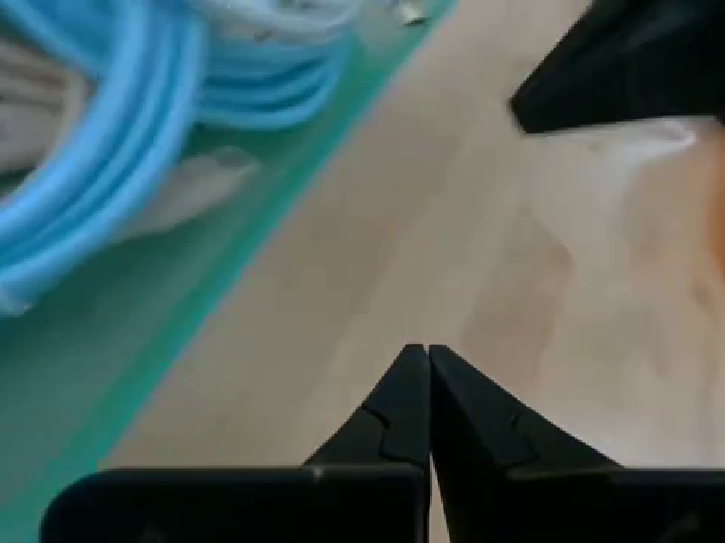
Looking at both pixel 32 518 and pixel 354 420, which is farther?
pixel 32 518

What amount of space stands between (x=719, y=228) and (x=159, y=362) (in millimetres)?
414

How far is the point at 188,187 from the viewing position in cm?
17.0

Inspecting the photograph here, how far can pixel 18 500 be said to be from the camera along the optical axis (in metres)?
0.130

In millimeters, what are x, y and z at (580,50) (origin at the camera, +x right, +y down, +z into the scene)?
(73, -74, 162)

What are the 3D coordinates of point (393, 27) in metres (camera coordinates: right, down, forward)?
(0.016, -0.129, 0.258)

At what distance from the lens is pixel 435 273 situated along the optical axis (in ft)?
0.727

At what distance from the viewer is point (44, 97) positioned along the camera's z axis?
152mm

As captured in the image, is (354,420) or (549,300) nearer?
(354,420)

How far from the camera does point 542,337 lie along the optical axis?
0.797ft

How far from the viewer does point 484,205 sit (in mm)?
251

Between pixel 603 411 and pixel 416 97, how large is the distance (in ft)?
0.622

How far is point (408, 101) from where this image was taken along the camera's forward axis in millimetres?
247

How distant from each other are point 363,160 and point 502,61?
139mm

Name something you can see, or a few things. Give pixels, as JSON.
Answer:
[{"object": "blue coils", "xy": [74, 181]}]

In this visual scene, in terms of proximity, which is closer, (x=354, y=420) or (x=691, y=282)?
(x=354, y=420)

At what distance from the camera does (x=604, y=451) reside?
0.241 metres

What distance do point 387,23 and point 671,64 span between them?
0.488 ft
